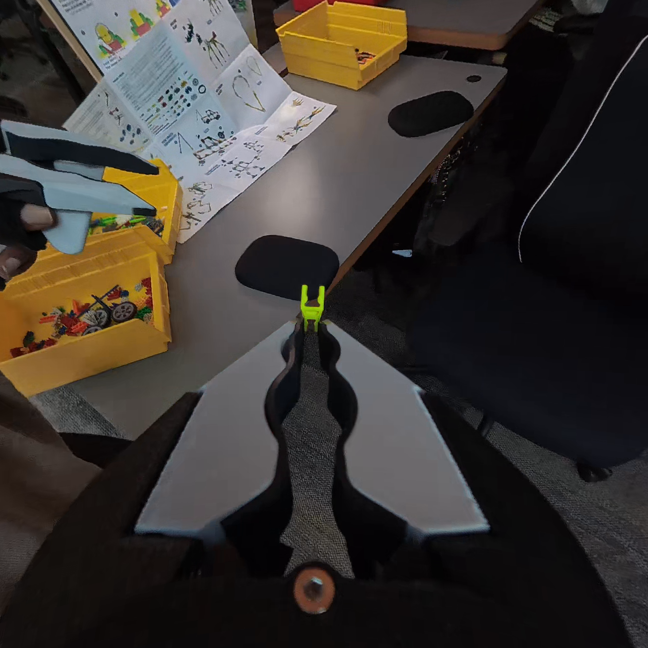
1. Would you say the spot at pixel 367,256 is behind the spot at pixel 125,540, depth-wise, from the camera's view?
Yep.
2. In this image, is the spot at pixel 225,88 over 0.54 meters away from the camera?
Yep.
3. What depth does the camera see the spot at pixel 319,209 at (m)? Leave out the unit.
0.769
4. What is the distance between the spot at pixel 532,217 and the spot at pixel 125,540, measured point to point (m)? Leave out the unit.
0.928
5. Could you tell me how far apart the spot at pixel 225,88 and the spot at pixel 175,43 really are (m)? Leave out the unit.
0.130
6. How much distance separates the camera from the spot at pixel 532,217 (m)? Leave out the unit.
0.808
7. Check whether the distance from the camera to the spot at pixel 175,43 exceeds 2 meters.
Nope.
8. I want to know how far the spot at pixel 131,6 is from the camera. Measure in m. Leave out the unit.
0.813
